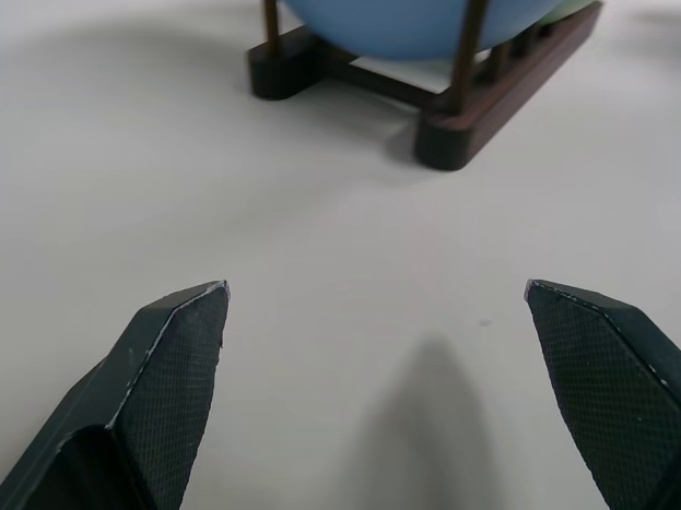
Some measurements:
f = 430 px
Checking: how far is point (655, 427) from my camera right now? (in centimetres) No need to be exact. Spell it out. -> six centimetres
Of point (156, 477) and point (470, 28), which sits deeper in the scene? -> point (470, 28)
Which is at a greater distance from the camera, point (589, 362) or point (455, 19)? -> point (455, 19)
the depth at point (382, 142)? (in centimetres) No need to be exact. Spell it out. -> twenty-one centimetres
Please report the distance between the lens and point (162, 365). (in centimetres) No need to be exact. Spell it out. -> seven centimetres
